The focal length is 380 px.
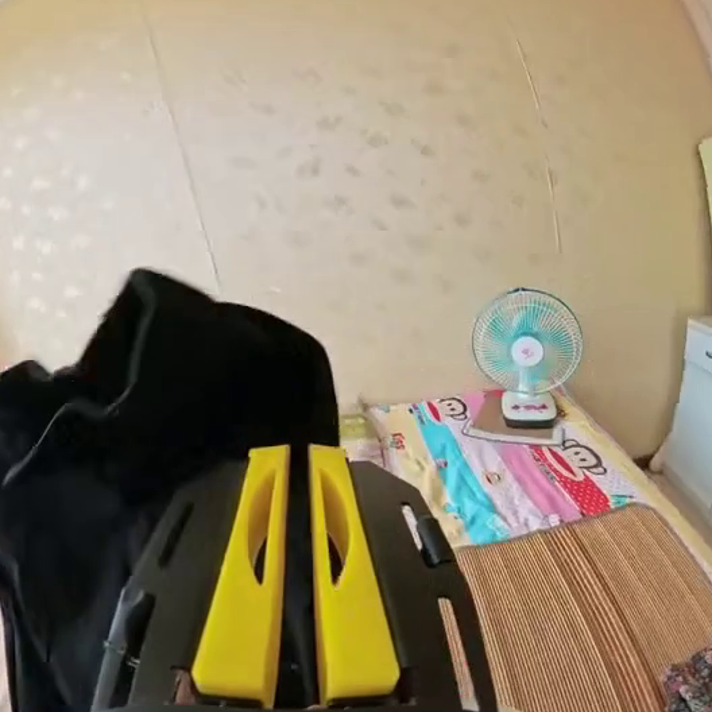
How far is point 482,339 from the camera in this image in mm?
1258

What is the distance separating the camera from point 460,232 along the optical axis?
1.42m

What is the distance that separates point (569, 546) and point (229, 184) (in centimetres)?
154.1

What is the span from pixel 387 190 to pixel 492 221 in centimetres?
40.2

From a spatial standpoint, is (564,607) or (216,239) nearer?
(564,607)

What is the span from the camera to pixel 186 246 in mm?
1372

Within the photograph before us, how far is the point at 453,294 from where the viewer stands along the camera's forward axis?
147.9 centimetres

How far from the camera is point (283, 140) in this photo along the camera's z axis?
1.30 meters

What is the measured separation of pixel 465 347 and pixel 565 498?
748 mm

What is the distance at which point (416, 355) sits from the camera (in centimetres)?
153.6

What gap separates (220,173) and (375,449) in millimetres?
1149

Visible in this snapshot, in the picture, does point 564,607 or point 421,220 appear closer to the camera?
point 564,607

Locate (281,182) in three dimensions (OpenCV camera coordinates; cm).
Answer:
(-24.7, -64.4, 133.8)

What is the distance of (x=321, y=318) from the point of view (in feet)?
4.85

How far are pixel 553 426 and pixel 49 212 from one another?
2133 millimetres

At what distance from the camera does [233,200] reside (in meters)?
1.34

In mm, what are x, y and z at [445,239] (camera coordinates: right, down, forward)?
(339, -442, 1423)

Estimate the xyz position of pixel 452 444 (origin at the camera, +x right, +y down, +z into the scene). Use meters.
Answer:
(0.327, 0.280, 1.234)

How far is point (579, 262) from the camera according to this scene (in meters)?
1.43

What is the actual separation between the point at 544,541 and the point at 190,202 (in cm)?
156.8
